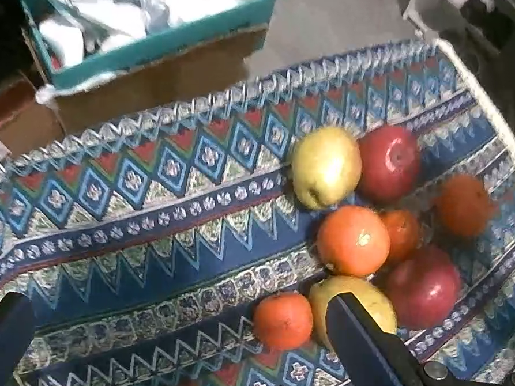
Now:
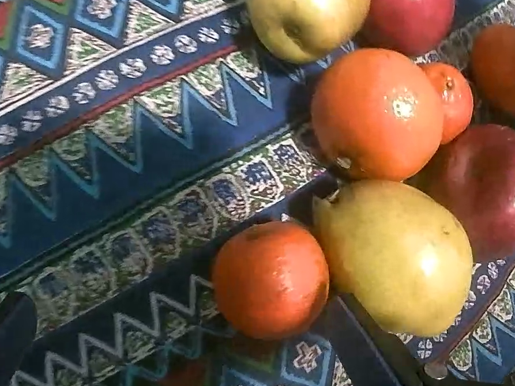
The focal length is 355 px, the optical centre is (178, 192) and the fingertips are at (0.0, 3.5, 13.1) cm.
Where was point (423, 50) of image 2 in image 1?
[394, 200]
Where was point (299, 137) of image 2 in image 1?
[310, 249]
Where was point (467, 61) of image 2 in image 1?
[433, 203]
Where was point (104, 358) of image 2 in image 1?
[144, 368]
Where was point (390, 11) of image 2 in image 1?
[374, 178]
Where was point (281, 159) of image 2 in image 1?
[298, 261]
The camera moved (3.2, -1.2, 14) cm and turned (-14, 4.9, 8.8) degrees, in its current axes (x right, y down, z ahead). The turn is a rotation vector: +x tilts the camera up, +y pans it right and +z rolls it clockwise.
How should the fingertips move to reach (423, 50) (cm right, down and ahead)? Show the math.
In image 1: (394, 200)
Lens distortion: too large to triangulate
Estimated depth ≈ 15.7 cm
Right of the camera ≈ 14.2 cm
Down from the camera ≈ -8.2 cm
From the fingertips = (right, down, depth) - fingertips = (14.2, -8.2, 15.7) - (0.0, 3.5, 13.1) = (14.2, -11.7, 2.6) cm
Is that point where the fingertips would close? no
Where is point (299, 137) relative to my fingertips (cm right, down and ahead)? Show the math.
In image 1: (310, 249)
Lens distortion: too large to triangulate
Estimated depth ≈ 17.0 cm
Right of the camera ≈ 6.1 cm
Down from the camera ≈ -2.8 cm
From the fingertips = (right, down, depth) - fingertips = (6.1, -2.8, 17.0) - (0.0, 3.5, 13.1) = (6.1, -6.3, 3.9) cm
Is that point where the fingertips would close? no
